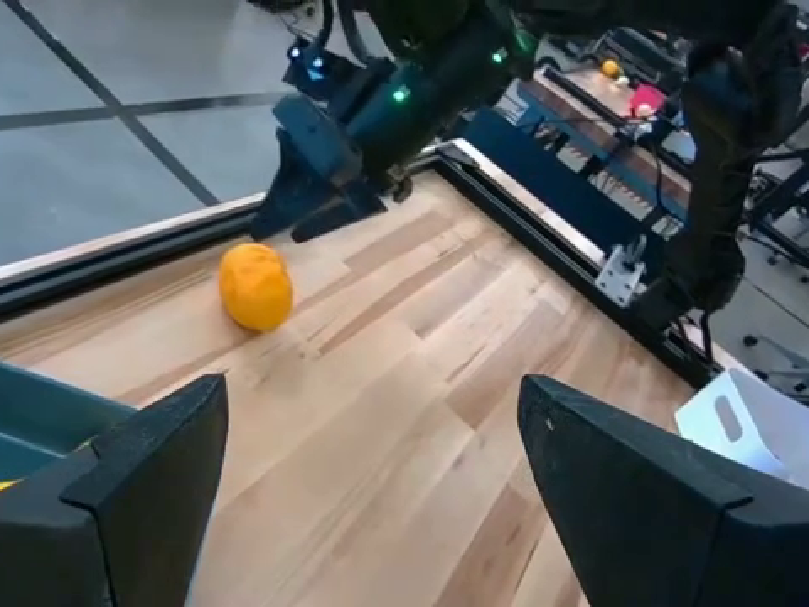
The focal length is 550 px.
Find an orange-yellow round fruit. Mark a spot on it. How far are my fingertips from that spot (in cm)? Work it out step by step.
Where the fingertips would meet: pixel (381, 403), depth ≈ 11.0 cm
Orange-yellow round fruit: pixel (253, 279), depth ≈ 41.1 cm
Ahead = object depth − fingertip depth = 41.1 − 11.0 = 30.1 cm
Right of the fingertips ≈ -6.8 cm
Down from the fingertips ≈ -4.1 cm
Straight-line distance = √(ahead² + right² + down²) = √(30.1² + (-6.8)² + (-4.1)²) = 31.1 cm
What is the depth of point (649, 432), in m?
0.077
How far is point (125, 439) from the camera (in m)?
0.074
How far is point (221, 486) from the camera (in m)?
0.343
